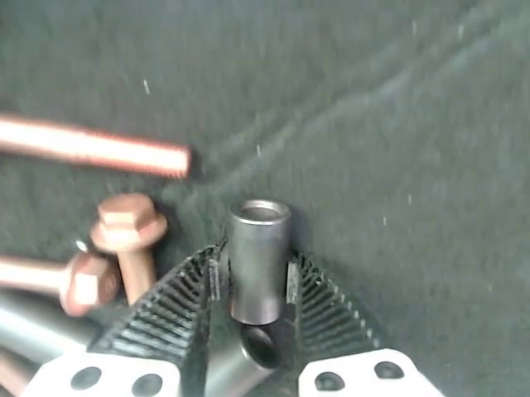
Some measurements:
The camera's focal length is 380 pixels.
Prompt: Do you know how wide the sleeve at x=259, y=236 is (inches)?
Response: Approximately 0.7 inches.

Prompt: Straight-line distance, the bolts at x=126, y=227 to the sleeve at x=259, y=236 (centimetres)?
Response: Approximately 5.3 centimetres.

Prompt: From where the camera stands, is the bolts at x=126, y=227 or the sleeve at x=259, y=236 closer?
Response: The sleeve.

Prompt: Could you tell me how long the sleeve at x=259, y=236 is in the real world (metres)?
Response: Approximately 0.044 metres.

